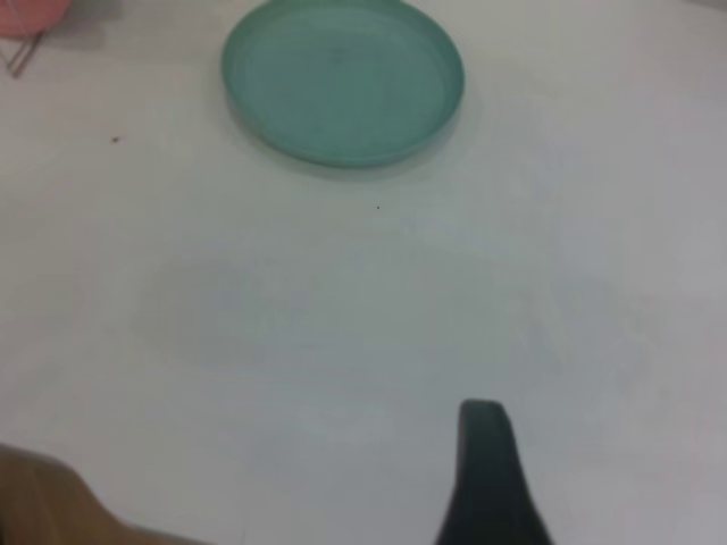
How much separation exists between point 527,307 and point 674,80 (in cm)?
29.5

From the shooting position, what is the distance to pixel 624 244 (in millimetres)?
532

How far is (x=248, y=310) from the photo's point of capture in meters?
0.481

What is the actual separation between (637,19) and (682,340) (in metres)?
0.351

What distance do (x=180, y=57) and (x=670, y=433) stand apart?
0.486m

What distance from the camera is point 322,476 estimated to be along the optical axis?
42.4cm

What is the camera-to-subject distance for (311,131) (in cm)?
56.1

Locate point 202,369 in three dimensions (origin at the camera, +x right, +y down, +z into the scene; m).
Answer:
(-0.102, 0.060, 0.455)

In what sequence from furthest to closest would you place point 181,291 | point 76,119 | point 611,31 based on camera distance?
point 611,31 > point 76,119 > point 181,291

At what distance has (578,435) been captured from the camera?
450mm

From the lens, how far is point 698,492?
1.428 ft

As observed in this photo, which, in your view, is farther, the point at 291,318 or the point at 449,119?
the point at 449,119

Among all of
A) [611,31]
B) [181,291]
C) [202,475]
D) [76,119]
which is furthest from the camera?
[611,31]

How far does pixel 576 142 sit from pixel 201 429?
15.05 inches

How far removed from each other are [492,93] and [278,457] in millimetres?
368

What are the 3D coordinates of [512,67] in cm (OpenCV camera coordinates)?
(14.0, -19.1, 62.8)

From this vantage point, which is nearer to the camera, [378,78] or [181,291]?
[181,291]

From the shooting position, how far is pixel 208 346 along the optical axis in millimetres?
464

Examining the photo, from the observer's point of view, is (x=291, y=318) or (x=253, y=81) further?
(x=253, y=81)

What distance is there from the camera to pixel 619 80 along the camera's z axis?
62.9 cm

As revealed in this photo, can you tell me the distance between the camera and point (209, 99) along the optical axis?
0.581 meters

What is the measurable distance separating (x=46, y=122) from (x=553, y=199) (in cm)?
40.8

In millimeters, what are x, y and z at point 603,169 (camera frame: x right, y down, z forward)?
(202, -89, 571)
